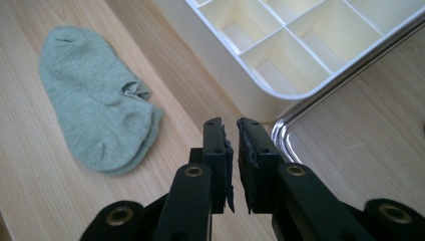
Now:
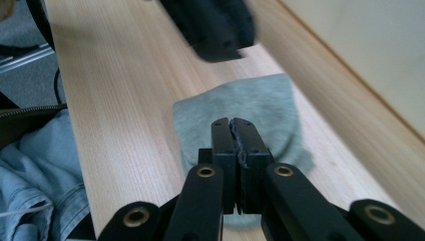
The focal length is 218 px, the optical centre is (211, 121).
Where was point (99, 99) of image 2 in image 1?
out of view
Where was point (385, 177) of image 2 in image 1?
[186, 100]
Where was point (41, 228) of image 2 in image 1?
out of view
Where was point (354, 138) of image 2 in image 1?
[170, 77]
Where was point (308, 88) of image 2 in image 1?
[144, 45]
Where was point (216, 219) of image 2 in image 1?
on the gripper
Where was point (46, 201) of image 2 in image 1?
out of view
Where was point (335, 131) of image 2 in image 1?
[158, 73]
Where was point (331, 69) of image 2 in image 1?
[163, 29]
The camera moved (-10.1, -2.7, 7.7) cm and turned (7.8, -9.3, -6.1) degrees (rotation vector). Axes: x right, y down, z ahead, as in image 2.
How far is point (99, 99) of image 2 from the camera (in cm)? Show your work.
In image 1: out of view, so can't triangulate
Estimated depth: about 18.3 cm
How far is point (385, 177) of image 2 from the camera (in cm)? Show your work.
In image 1: (186, 100)
Lens distortion: small
Without the rotation = (186, 100) rotated by (-7.8, 9.3, 6.1) degrees = (222, 129)
Parallax in x = 222 - 385 = -163 px
Pixels from centre = 222 - 211 = 11 px
Depth = (focal length * move right - pixels from centre * move ahead) / parallax = (218 * (-10.1) - 11 * 7.7) / (-163) = (-2201.8 - 84.7) / (-163) = -2286.5 / (-163) = 14.0 cm
